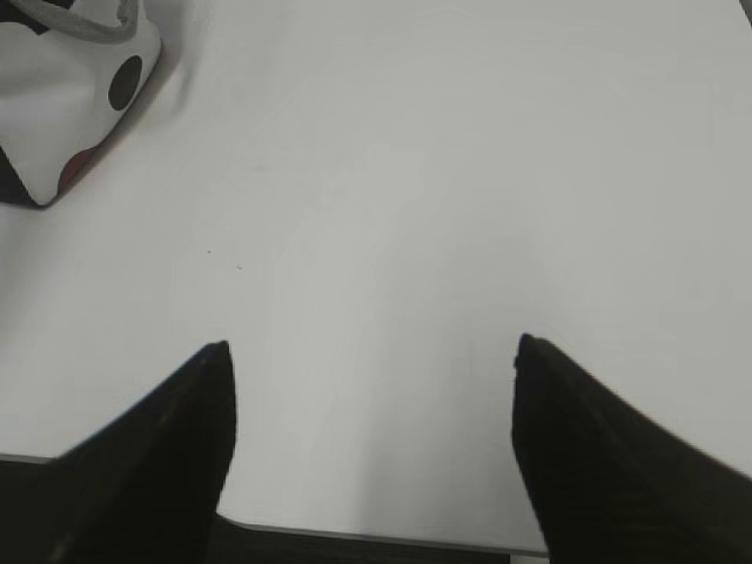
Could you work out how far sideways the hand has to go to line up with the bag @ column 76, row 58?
20.6 centimeters left.
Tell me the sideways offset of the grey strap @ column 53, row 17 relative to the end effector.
20.0 centimeters left.
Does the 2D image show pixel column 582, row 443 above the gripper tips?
No.
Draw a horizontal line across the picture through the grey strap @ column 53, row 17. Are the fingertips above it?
No.
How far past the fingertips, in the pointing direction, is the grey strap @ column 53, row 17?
31.2 centimeters.
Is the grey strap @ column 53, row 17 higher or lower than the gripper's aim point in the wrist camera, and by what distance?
6.1 centimeters up.
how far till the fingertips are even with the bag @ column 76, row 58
34.6 centimeters.
